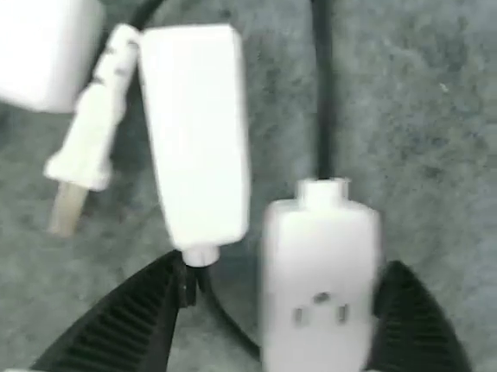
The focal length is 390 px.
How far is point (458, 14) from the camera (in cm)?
11.0
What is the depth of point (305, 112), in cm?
11.3
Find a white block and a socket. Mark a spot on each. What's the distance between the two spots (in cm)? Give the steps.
White block: pixel (195, 131), depth ≈ 9.4 cm
Socket: pixel (320, 291), depth ≈ 11.0 cm
Offset across the image ≈ 5.4 cm
Depth offset = 11.0 − 9.4 = 1.6 cm
Distance = √(offset across the image² + depth offset²) = √(5.4² + 1.6²) = 5.6 cm
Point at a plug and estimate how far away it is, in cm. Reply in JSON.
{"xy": [86, 154], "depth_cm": 9.7}
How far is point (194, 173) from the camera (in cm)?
9.8
